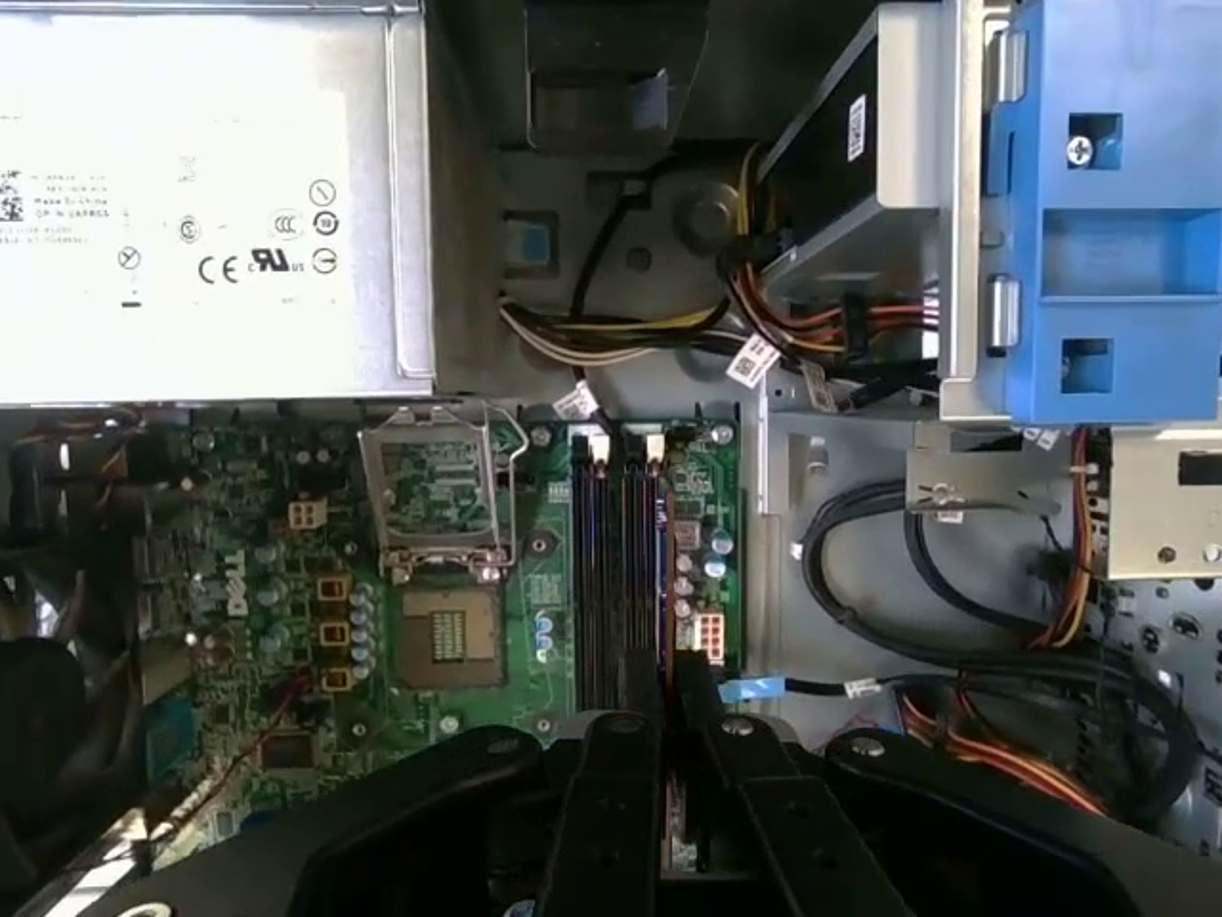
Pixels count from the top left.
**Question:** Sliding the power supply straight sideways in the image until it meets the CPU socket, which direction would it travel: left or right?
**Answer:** right

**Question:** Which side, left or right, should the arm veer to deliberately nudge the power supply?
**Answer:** left

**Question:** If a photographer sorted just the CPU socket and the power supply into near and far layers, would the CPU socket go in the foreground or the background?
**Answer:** the background

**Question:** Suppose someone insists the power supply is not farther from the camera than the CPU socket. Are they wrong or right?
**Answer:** right

